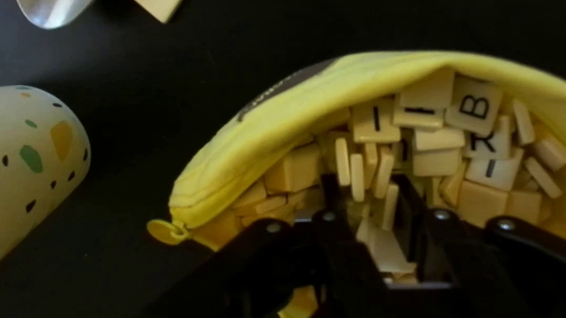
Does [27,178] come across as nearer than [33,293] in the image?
Yes

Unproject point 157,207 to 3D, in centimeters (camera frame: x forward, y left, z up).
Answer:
(21.1, 6.8, -2.6)

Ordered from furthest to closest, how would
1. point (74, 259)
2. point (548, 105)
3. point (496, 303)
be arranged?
point (74, 259)
point (548, 105)
point (496, 303)

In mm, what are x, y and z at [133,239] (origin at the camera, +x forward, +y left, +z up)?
(220, 84, -45)

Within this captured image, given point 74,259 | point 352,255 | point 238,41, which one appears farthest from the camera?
point 74,259

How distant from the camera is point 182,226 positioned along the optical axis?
0.462 feet

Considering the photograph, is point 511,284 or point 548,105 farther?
point 548,105

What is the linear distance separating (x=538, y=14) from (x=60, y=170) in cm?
21.6

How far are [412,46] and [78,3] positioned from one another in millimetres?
139

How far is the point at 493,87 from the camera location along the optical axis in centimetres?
13.3

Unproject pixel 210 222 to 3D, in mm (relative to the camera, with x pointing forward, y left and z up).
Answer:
(151, 28, -25)

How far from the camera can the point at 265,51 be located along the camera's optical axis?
17.4 centimetres

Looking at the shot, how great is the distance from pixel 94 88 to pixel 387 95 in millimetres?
139

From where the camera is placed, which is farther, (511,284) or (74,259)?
(74,259)

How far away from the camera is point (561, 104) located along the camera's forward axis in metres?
0.115

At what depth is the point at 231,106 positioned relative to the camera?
0.185 metres

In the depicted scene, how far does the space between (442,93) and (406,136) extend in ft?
0.076

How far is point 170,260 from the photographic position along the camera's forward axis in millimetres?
223

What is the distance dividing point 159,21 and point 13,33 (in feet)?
0.236

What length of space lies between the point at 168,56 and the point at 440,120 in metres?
0.123

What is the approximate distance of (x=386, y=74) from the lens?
0.403 ft

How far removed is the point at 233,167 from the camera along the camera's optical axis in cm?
13.5

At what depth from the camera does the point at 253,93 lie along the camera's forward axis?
182 mm
